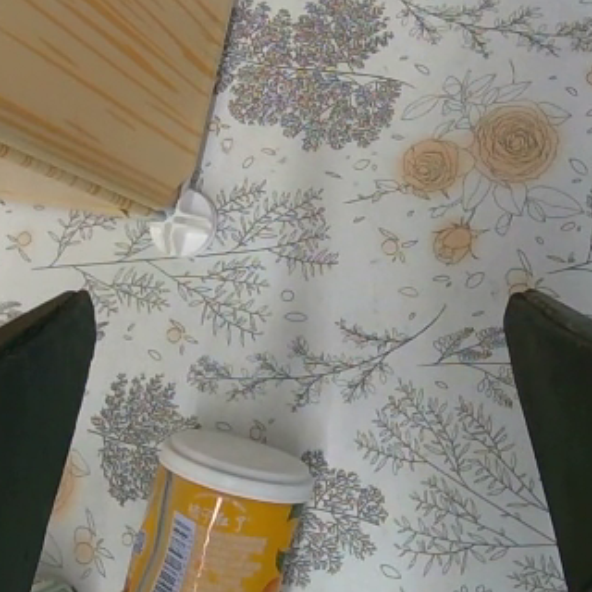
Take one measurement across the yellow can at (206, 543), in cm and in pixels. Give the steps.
Real span: about 5.8 cm
Edge pixels: (143, 526), (282, 565)
Span in the image = sqrt((282 - 143)^2 + (565 - 526)^2) = 144 px
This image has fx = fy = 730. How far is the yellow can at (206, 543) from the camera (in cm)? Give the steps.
Distance from the camera = focal length * real span / span in the image = 730 * 5.8 / 144 = 29.4 cm
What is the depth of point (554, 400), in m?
0.122
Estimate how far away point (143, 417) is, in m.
0.361
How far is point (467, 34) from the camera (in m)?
0.362
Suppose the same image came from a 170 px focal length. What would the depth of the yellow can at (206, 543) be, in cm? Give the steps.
Distance from the camera = focal length * real span / span in the image = 170 * 5.8 / 144 = 6.8 cm
